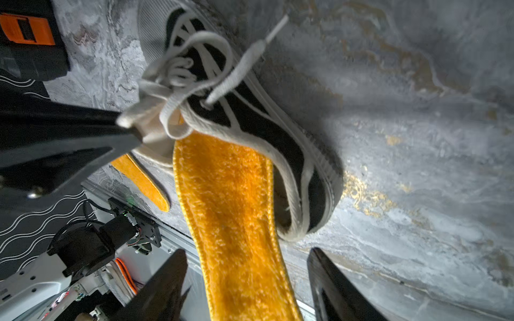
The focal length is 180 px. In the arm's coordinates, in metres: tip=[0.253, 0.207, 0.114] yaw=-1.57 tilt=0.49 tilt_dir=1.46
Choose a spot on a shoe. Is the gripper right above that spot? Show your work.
Shoe: at (177, 50)
Where the gripper would land: (270, 223)
Gap right in the picture ≈ -0.080 m
Gap up in the picture ≈ 0.098 m
Picture right, in the arm's axes = (cos(yaw), sin(yaw)) = (cos(-1.57), sin(-1.57)) = (0.001, -1.000)
Picture up, in the arm's axes = (-sin(yaw), cos(yaw)) = (1.000, 0.001)
Move = gap right × picture right + gap up × picture up = -0.080 × (0.001, -1.000) + 0.098 × (1.000, 0.001) = (0.098, 0.080) m
Goal = tip + move = (0.253, 0.207) + (0.098, 0.080) = (0.351, 0.287) m
Distance to move = √(0.098² + 0.080²) = 0.127 m
Lined up (within 0.02 m)? 0.127 ≥ 0.02, so no
